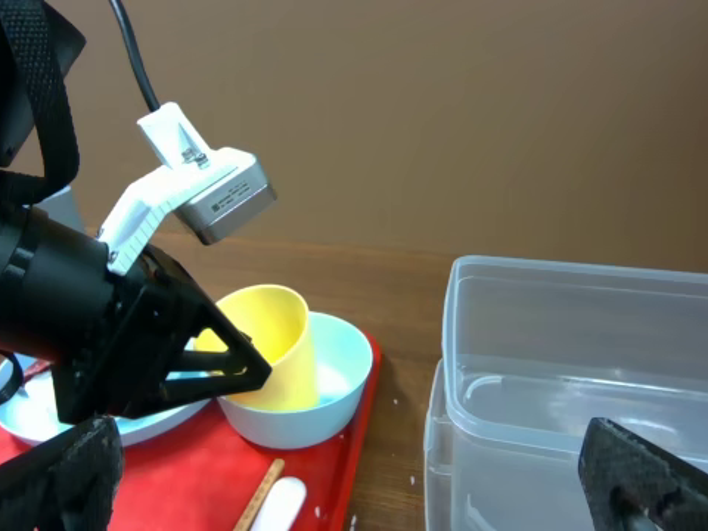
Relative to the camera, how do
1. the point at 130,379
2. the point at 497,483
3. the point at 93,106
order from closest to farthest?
the point at 130,379 < the point at 497,483 < the point at 93,106

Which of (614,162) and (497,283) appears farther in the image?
(614,162)

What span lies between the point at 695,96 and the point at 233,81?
51.6 cm

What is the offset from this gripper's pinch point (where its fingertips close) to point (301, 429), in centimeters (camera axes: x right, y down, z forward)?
(-3.3, 7.2, 21.6)

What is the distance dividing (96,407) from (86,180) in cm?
59.1

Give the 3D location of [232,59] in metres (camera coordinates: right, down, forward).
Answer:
(-0.147, -0.249, 0.574)

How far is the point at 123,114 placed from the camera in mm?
627

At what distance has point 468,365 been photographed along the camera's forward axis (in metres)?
0.401

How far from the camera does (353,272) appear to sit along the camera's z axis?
57.8 centimetres

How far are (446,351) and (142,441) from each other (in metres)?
0.225

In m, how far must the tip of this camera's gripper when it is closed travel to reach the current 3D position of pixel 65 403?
0.152

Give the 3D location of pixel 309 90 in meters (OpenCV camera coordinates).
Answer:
(-0.054, -0.210, 0.573)

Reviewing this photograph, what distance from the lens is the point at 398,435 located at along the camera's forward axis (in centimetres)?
34.4

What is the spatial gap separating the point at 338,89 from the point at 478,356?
0.351m

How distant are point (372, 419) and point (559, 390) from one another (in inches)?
6.05

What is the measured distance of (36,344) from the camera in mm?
188

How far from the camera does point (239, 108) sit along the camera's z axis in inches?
23.52

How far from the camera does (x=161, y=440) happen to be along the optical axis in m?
0.337

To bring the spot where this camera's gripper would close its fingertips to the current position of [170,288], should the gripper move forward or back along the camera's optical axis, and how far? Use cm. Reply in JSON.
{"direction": "forward", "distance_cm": 10.8}

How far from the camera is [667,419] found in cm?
35.4

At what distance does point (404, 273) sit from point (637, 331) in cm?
26.5

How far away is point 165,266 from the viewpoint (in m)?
0.221

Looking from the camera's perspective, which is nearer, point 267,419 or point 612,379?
point 267,419

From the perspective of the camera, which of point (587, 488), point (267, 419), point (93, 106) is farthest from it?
point (93, 106)

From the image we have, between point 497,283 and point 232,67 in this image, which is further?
point 232,67

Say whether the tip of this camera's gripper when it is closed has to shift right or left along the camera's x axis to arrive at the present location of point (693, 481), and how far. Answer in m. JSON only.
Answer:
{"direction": "right", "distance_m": 0.049}

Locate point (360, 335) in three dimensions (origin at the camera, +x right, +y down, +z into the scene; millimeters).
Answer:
(5, 55, 380)
